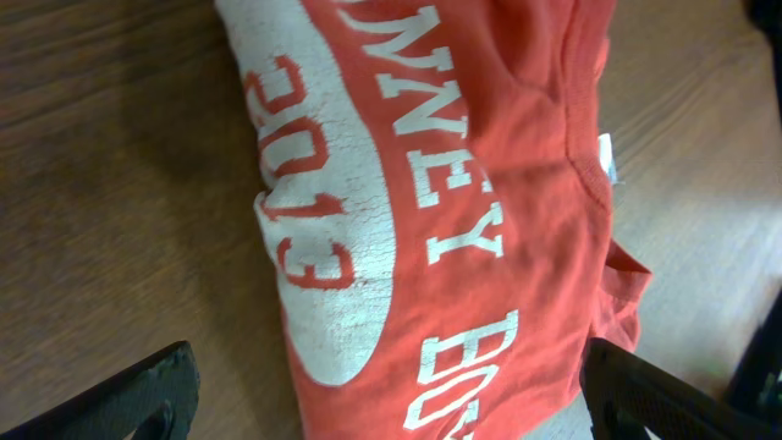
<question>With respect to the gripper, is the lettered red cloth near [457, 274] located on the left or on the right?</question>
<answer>right</answer>
